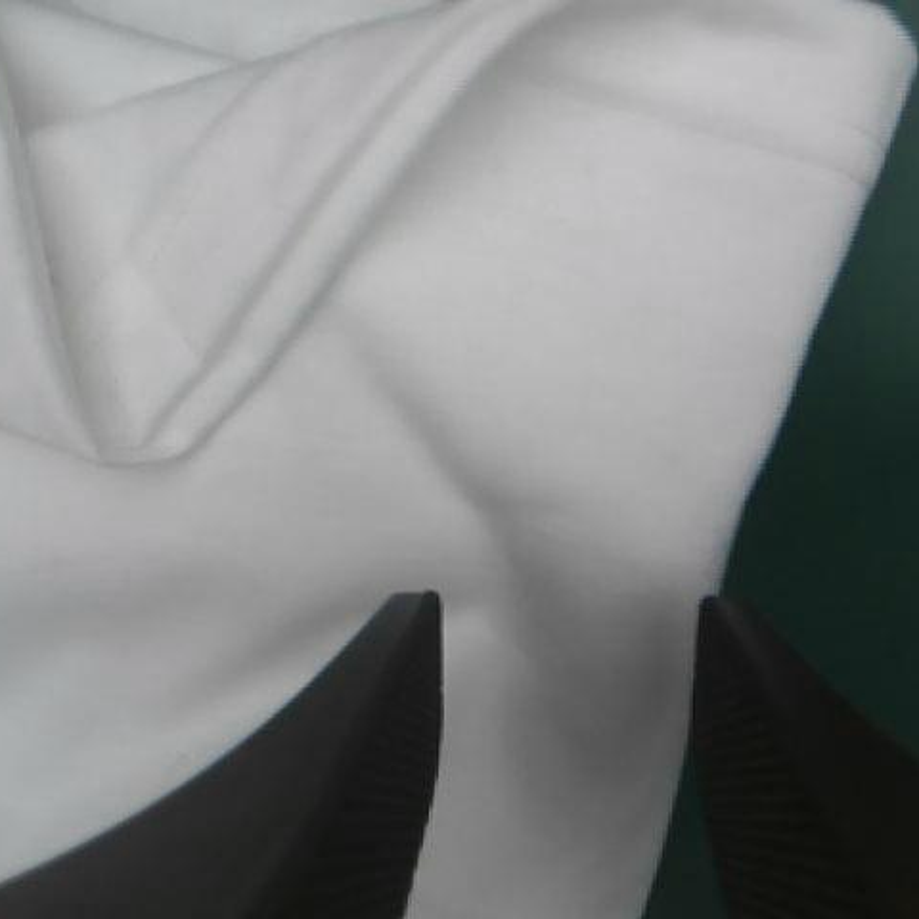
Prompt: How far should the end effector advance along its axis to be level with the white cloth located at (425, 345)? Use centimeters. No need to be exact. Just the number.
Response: 6

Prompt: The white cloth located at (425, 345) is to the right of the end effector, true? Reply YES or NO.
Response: NO.

